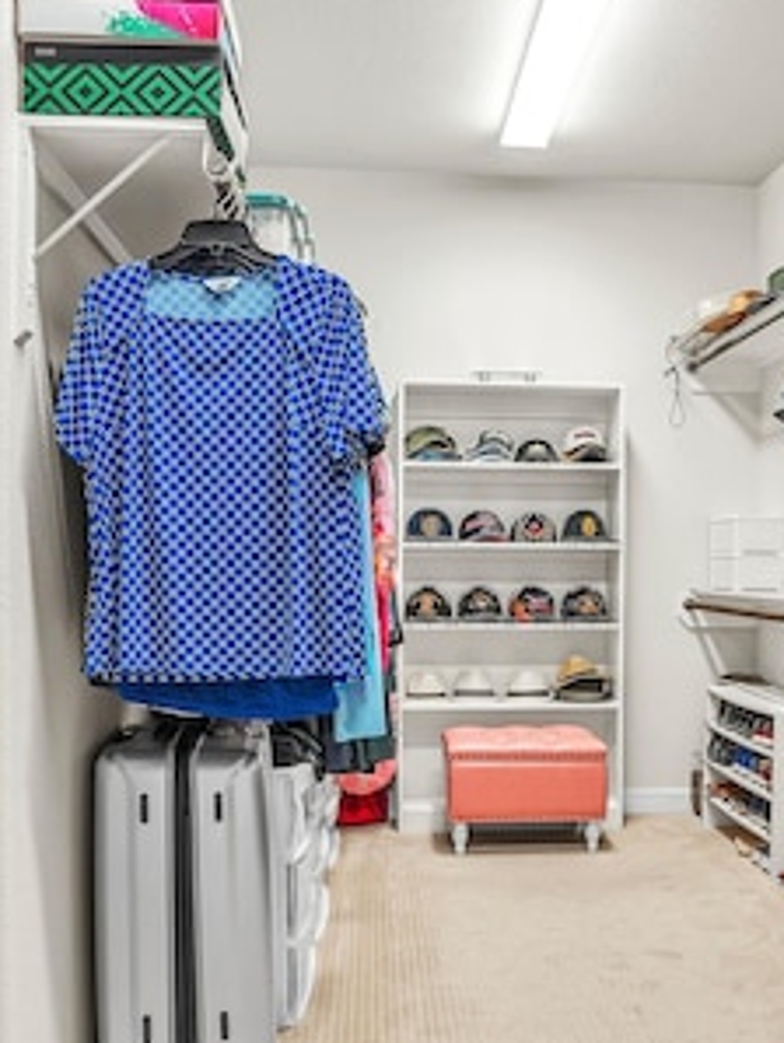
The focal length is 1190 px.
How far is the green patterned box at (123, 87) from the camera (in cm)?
201.0
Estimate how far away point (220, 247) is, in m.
2.271
